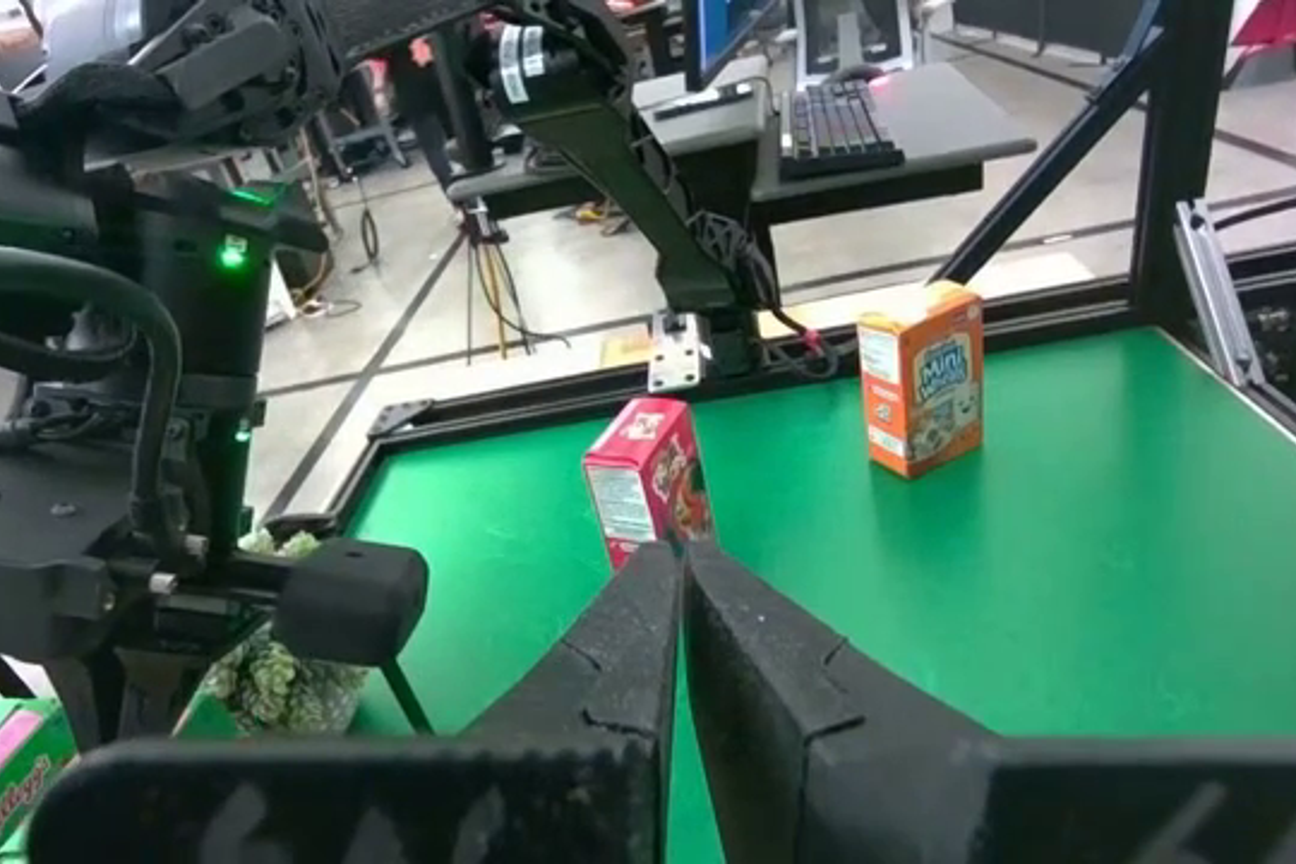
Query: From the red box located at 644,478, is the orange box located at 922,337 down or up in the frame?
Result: up
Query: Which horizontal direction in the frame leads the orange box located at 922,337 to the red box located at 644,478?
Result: left
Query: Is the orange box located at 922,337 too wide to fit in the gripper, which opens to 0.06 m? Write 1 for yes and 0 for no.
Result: 1
